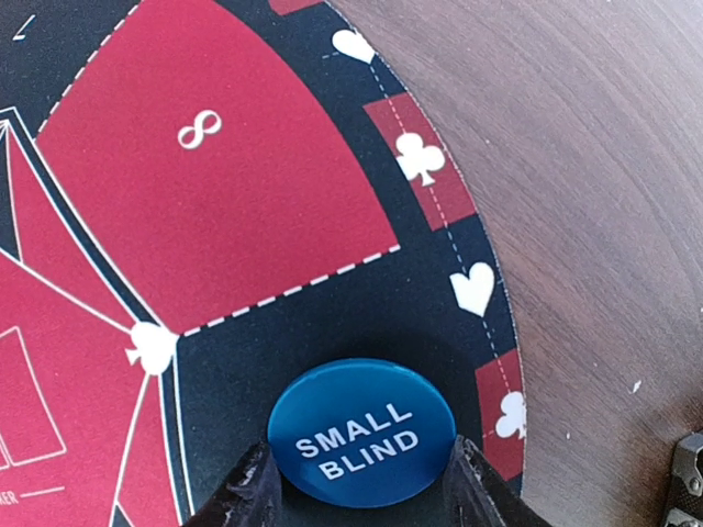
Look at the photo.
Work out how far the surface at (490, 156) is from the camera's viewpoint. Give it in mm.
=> Somewhere near 109 mm.
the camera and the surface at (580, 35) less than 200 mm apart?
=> yes
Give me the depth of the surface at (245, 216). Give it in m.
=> About 0.098 m.
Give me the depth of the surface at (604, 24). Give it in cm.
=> It's 12.1 cm away.
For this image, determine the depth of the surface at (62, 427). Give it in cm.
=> About 8.7 cm from the camera.
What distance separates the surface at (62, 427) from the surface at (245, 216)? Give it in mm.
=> About 95 mm.
